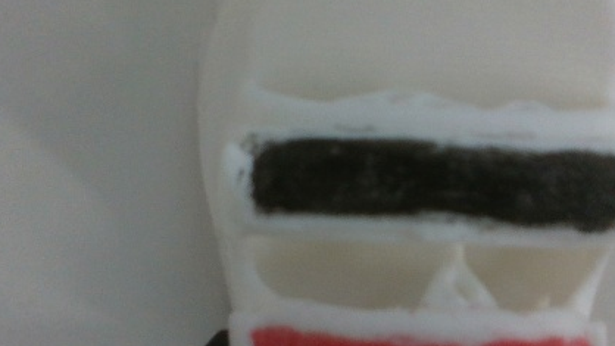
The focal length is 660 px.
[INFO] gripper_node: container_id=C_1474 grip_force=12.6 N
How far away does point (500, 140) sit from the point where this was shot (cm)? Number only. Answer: 9
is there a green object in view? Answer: no, nothing green
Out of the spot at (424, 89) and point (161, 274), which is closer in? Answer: spot at (424, 89)
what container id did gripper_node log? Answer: C_1474
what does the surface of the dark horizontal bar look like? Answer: It's unevenly coloured with rough, smudgy edges, like it was painted or inked on.
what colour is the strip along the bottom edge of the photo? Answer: red, or pinkish red
